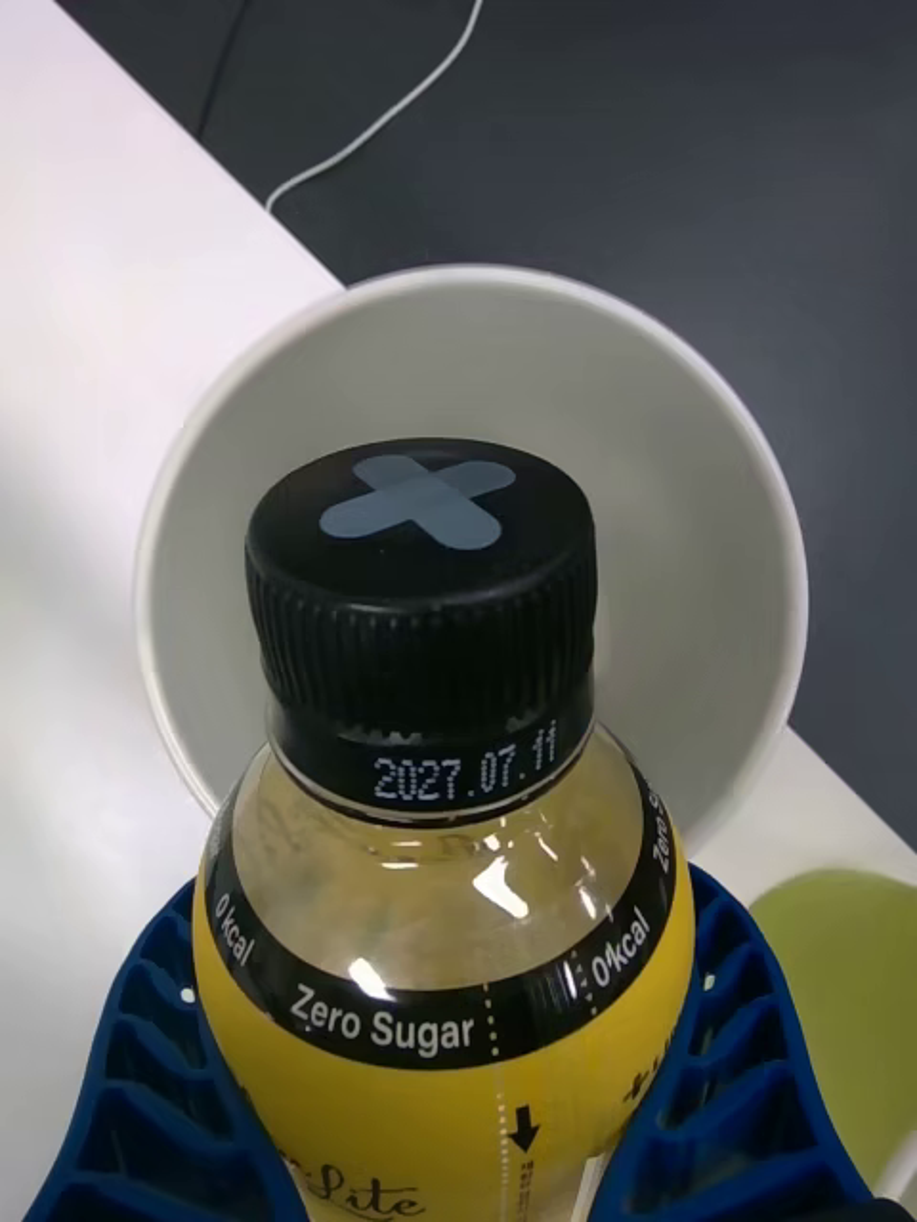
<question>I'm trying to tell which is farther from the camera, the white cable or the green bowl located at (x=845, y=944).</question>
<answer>the white cable</answer>
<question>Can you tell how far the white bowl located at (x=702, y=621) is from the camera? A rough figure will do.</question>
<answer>0.29 metres</answer>
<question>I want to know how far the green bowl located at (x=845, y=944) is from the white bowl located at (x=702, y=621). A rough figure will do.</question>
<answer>0.26 metres</answer>
